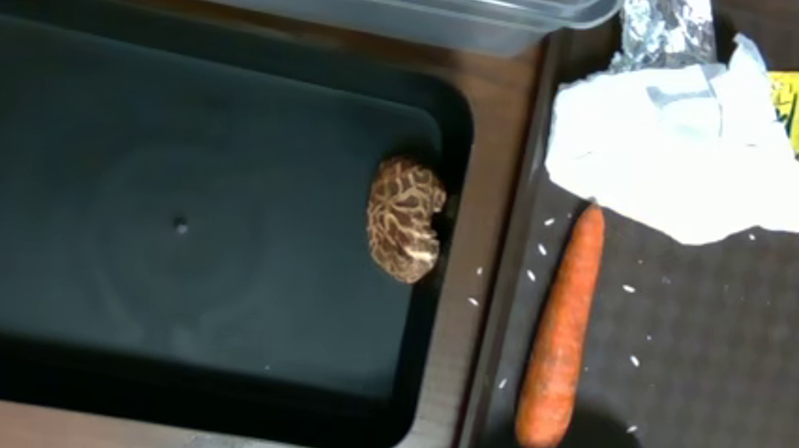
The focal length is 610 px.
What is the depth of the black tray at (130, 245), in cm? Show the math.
Actual span ≈ 19.7 cm
Opposite edges: (105, 412), (165, 17)
Apparent span = √((165 - 105)² + (412 - 17)²) = 400 px
Depth = focal length · actual span / apparent span = 610 · 19.7 / 400 = 30.0 cm
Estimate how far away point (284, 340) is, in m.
0.328
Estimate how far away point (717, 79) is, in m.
0.283
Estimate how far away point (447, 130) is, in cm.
31.4
